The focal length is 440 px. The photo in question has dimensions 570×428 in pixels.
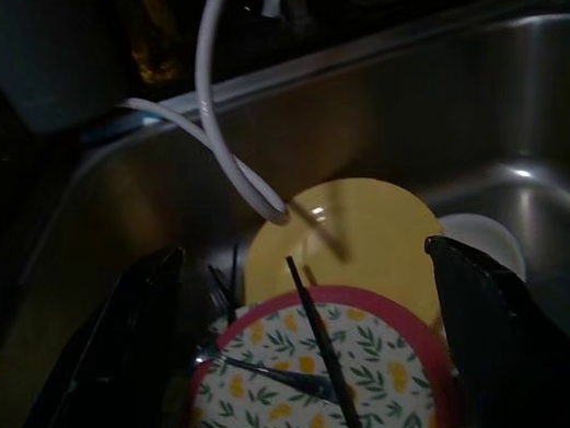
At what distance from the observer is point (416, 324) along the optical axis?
35.5 cm

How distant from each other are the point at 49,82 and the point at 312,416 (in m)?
0.363

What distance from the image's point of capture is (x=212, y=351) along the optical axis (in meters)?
0.406

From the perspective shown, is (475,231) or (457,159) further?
(457,159)

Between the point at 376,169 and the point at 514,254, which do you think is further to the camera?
the point at 376,169

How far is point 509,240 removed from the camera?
37.8cm

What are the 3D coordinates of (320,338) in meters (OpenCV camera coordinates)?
(0.029, 0.103, 0.375)

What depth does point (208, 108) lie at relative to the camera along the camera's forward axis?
0.306 m

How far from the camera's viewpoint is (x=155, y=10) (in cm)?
43.6

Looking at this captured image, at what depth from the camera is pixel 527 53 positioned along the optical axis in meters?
0.420

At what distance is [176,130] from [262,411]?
0.895 ft

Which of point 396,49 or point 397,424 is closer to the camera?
point 397,424

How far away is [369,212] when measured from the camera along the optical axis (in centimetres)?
46.5

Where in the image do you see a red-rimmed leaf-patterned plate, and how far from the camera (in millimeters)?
[282,423], 343 millimeters

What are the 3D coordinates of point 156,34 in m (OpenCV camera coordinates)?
(-0.134, -0.188, 0.446)

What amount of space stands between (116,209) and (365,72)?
28.7 centimetres

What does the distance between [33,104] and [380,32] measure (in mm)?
347

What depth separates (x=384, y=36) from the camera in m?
0.443
